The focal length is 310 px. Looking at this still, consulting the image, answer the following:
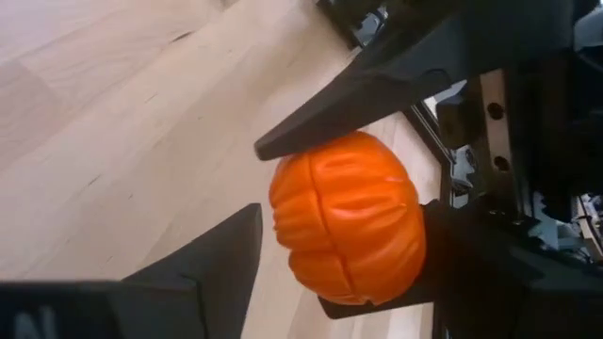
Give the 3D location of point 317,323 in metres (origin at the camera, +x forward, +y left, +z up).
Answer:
(0.306, -0.017, -0.156)

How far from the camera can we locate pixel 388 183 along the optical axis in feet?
0.278

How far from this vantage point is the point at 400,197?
0.276 ft

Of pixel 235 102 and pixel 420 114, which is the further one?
pixel 420 114

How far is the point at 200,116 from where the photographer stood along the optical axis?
28.1 cm

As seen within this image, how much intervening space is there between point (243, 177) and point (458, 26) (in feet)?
0.794

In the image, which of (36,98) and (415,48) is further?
(36,98)

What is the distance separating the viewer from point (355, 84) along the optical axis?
9.1 cm

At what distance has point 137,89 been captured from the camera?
0.250m

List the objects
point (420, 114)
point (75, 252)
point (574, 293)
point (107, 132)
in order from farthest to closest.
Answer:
point (420, 114) → point (107, 132) → point (75, 252) → point (574, 293)

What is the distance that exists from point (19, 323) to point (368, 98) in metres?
0.085

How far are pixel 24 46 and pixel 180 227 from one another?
0.161m

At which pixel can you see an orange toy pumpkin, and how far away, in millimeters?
(348, 218), 80 millimeters

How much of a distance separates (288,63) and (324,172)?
333mm

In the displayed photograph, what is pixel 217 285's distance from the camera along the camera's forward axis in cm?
6.1

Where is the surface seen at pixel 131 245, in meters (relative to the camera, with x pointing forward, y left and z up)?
(0.210, 0.117, -0.054)

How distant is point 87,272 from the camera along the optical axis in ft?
0.615

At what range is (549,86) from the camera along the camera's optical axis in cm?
10.0
